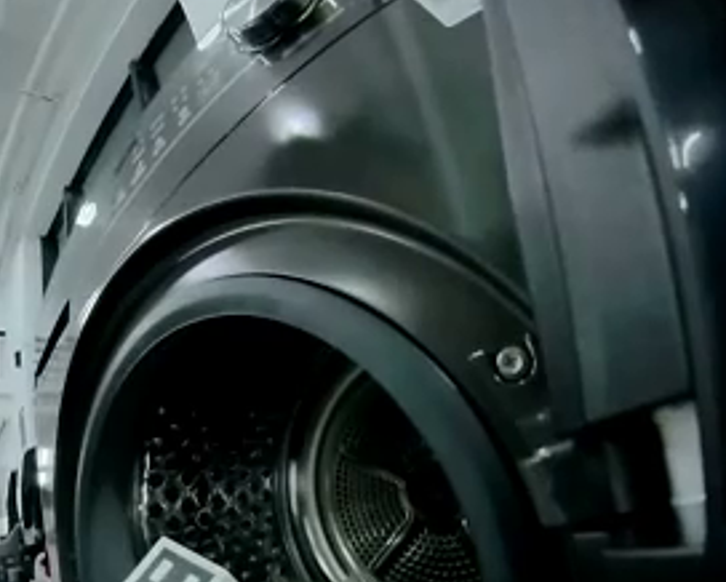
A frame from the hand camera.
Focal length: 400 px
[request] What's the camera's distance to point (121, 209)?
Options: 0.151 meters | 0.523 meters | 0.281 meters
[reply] 0.281 meters
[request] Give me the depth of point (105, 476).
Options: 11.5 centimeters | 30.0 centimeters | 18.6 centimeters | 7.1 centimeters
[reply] 30.0 centimeters
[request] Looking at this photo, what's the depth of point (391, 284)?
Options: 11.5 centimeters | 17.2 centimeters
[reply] 17.2 centimeters
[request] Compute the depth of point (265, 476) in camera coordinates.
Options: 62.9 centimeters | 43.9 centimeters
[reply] 62.9 centimeters
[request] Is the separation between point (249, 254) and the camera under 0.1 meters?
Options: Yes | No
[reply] No
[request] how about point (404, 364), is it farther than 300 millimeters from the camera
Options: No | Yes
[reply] No
